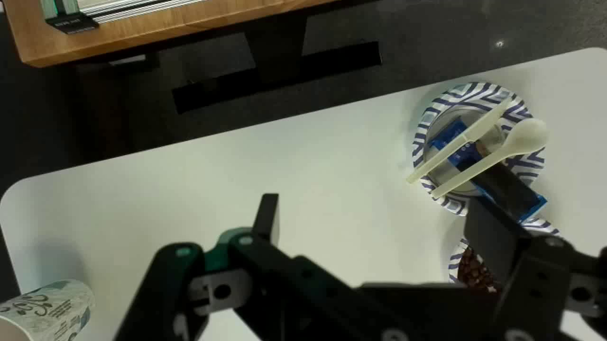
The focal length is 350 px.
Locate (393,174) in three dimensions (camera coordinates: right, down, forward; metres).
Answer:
(0.103, 0.003, 0.410)

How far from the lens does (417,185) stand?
413 mm

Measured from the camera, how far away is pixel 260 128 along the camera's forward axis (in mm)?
398

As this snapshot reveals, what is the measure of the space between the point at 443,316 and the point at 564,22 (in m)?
1.41

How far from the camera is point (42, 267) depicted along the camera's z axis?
0.40 meters

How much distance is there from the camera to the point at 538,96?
413mm

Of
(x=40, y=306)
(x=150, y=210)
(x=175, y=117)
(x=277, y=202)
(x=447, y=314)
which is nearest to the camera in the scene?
(x=447, y=314)

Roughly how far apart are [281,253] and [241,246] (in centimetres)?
1.4

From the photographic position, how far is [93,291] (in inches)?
15.82

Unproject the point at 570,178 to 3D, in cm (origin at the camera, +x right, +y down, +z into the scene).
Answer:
(32.0, 0.9, 42.3)

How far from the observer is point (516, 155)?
1.311ft

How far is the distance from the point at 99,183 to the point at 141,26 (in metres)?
0.20

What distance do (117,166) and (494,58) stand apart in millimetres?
1149

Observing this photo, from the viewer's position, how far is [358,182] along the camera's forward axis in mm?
409

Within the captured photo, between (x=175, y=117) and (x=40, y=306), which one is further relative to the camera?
(x=175, y=117)

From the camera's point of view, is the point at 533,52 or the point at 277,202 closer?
the point at 277,202

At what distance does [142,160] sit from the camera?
0.39 metres

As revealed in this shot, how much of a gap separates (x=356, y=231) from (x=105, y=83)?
40.03 inches

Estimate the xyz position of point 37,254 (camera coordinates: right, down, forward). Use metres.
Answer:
(-0.305, 0.094, 0.396)

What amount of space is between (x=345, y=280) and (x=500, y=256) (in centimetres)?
30.2

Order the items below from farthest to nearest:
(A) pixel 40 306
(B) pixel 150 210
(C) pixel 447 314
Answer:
(B) pixel 150 210 > (A) pixel 40 306 > (C) pixel 447 314

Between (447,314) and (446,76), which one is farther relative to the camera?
(446,76)

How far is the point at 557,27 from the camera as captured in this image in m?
1.12
